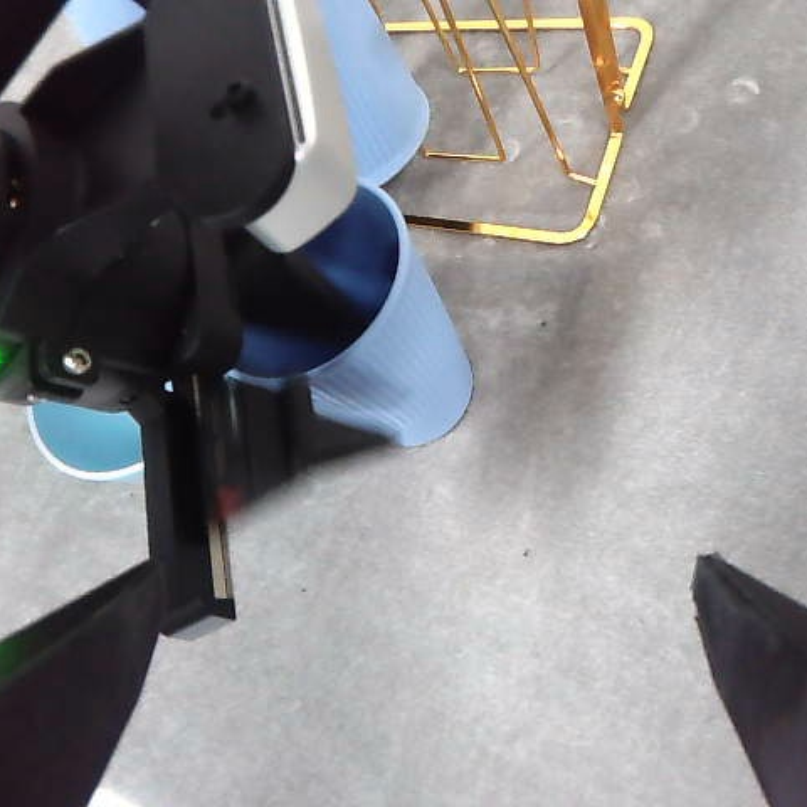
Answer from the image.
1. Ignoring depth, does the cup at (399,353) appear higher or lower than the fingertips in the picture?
higher
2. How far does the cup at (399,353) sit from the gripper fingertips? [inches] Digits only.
5.8
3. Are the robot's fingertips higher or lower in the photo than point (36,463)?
lower
